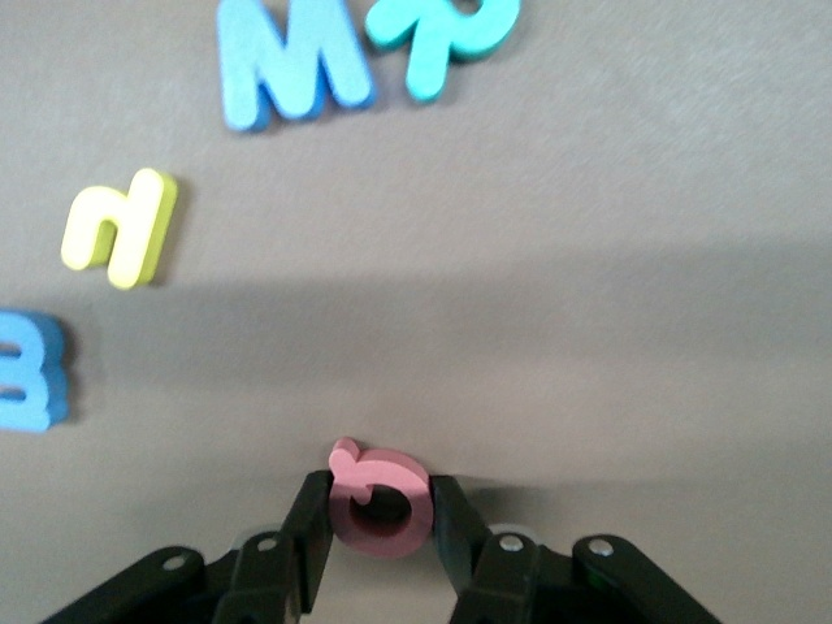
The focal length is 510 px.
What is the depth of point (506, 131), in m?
0.130
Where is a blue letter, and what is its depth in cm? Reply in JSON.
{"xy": [261, 70], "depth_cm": 12.4}
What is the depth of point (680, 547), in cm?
14.8
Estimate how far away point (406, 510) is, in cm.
15.2
